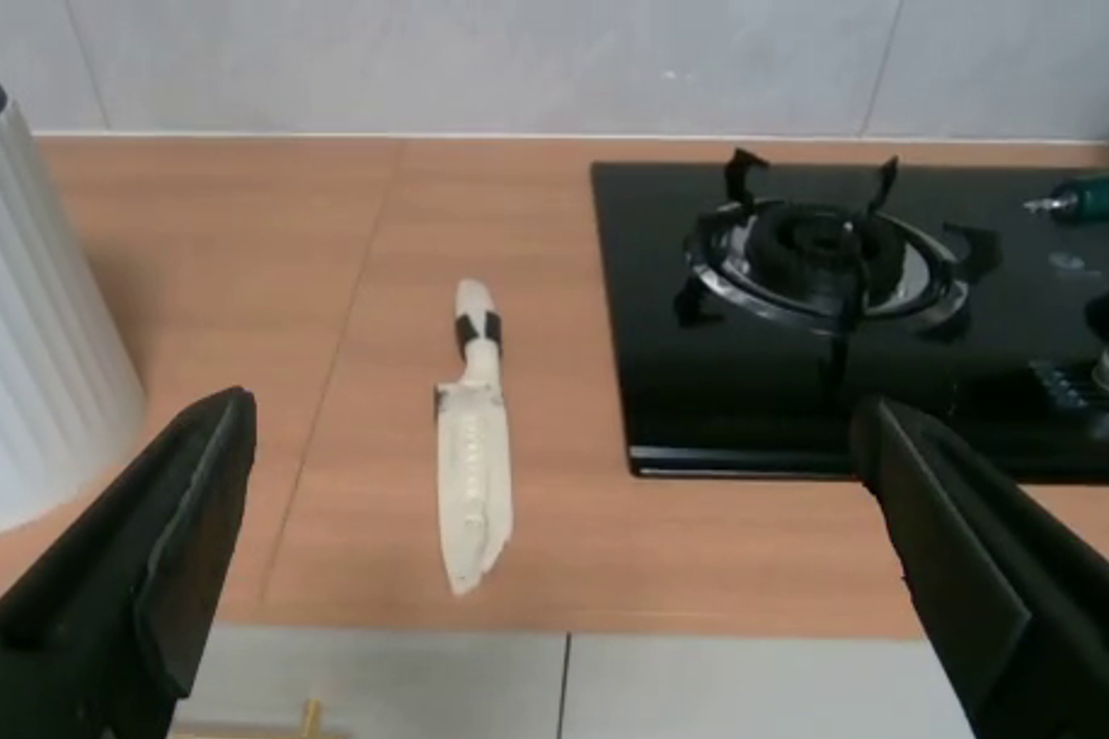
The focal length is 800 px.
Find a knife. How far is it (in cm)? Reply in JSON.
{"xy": [468, 400], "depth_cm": 48.5}
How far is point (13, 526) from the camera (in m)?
0.43
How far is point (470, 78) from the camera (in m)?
0.81
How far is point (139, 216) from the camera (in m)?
0.69
